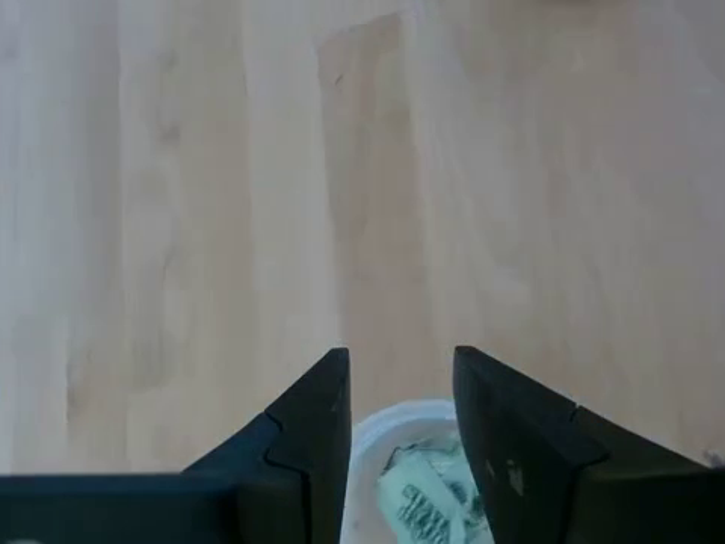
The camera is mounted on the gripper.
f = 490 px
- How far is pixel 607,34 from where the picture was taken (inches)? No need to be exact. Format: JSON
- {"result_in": 9}
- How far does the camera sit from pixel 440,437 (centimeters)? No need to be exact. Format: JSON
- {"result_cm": 21}
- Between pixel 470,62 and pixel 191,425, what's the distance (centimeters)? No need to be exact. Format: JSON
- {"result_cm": 24}
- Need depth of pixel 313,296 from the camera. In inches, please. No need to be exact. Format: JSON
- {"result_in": 10}
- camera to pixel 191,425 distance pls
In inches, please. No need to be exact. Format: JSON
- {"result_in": 10}
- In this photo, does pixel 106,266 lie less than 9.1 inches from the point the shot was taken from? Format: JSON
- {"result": false}
